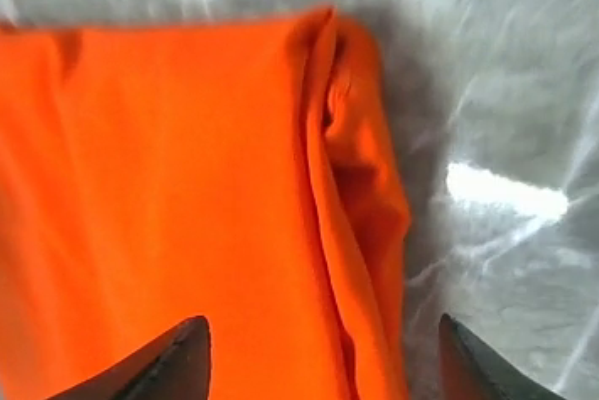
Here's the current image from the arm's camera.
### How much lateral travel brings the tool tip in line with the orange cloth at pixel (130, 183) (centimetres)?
Should be 6.3cm left.

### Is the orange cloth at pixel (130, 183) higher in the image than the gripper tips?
Yes.

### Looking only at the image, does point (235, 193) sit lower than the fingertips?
No.

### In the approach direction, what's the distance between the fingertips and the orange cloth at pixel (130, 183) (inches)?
Around 2.7in to go.

